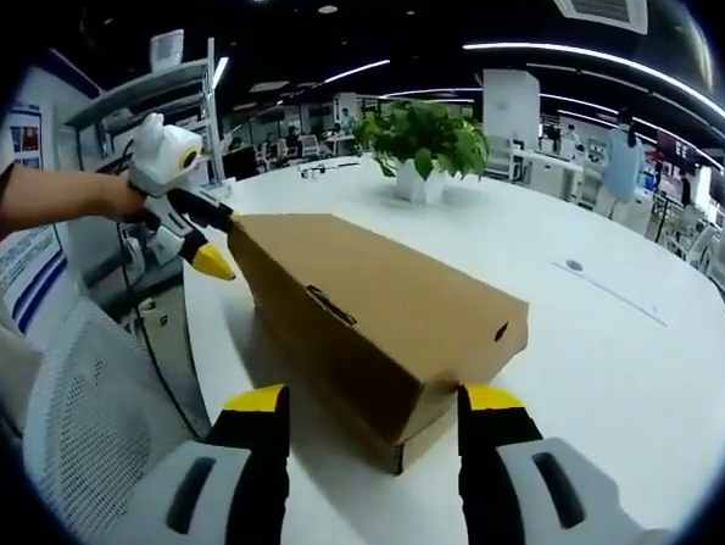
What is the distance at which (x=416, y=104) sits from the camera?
51.2 centimetres

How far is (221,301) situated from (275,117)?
264.57 inches

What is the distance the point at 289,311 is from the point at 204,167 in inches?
88.97

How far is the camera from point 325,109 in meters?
5.589

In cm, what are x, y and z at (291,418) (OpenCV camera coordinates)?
(-6.7, 13.6, 20.5)

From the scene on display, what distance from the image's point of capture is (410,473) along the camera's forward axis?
0.507 feet

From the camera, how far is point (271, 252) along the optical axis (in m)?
0.200

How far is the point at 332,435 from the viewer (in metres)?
0.190

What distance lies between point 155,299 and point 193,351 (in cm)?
210.8

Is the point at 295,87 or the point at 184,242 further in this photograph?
the point at 295,87

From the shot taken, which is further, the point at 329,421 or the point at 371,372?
the point at 329,421

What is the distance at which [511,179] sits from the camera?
2.667 meters

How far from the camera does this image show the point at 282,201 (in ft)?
2.702

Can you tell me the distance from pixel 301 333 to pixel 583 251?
1.973 feet

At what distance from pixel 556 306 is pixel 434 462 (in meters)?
0.282

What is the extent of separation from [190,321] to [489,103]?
6095 millimetres

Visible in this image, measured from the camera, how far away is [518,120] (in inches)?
153.64

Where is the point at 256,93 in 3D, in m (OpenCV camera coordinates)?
(-2.689, -4.470, 4.862)

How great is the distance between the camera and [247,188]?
1129mm

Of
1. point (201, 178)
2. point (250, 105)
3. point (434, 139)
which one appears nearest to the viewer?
point (434, 139)

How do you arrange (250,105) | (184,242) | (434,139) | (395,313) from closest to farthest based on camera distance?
(395,313) → (184,242) → (434,139) → (250,105)

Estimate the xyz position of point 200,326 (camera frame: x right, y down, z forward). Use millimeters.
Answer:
(-239, 78, 318)
